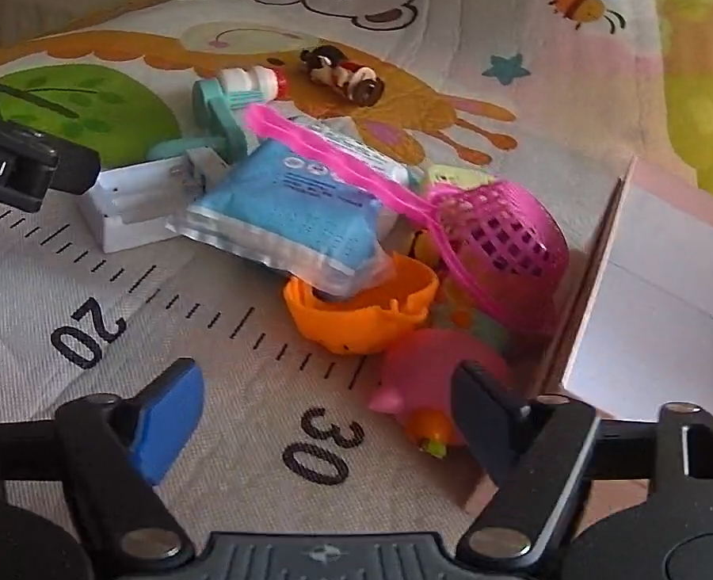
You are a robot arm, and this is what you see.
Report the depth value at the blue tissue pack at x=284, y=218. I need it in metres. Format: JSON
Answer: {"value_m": 0.231}
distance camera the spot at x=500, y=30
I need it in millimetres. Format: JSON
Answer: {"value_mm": 540}
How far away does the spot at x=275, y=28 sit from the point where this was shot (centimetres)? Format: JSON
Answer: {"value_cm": 53.4}
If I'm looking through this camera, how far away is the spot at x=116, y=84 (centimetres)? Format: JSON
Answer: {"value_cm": 37.0}
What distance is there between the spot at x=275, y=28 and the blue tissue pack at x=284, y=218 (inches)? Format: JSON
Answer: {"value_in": 15.0}
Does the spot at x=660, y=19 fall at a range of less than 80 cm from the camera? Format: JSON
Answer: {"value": true}
